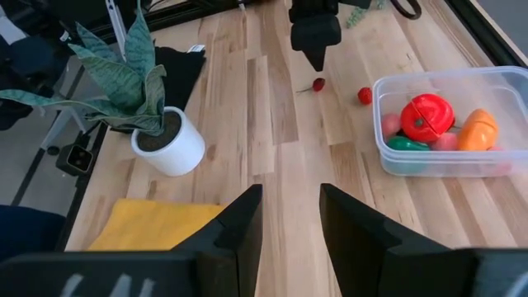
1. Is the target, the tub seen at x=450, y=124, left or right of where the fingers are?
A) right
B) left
A
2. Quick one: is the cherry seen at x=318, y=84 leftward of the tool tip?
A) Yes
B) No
B
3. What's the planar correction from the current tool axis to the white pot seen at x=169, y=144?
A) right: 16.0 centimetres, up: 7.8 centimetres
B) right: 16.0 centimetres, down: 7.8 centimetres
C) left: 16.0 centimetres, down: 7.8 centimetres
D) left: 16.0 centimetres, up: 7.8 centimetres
C
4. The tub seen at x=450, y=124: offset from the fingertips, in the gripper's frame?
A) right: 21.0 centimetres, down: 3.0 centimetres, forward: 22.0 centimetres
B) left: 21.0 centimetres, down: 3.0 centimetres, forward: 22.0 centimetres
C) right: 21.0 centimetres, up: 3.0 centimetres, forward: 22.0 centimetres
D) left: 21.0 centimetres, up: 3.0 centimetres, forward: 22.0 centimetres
A
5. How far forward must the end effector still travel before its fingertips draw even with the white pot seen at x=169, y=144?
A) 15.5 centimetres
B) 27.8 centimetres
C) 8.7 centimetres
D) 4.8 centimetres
B
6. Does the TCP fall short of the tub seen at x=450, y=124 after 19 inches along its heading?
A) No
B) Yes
A
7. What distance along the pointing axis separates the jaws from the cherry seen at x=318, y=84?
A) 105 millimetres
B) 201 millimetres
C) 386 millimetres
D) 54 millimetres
C
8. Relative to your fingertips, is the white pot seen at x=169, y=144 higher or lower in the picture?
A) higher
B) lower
A
